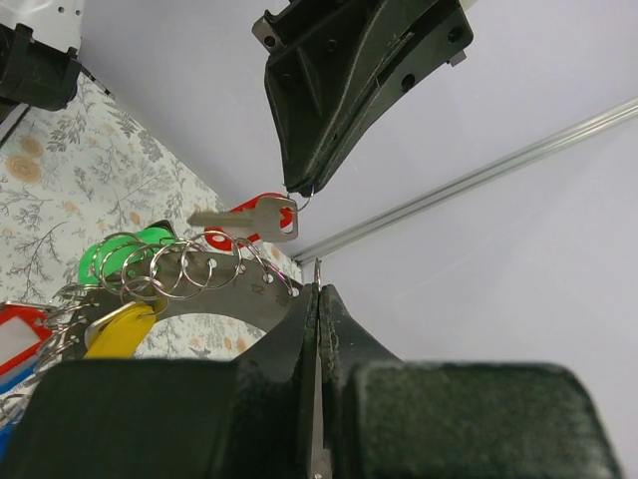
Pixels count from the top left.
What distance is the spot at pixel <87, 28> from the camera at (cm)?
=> Approximately 66.0 cm.
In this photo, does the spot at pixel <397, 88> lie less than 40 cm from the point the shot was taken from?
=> Yes.
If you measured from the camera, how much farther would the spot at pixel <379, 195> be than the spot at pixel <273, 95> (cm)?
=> Approximately 80.4 cm.
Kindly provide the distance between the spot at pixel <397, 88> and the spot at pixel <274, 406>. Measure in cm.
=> Approximately 18.4 cm.
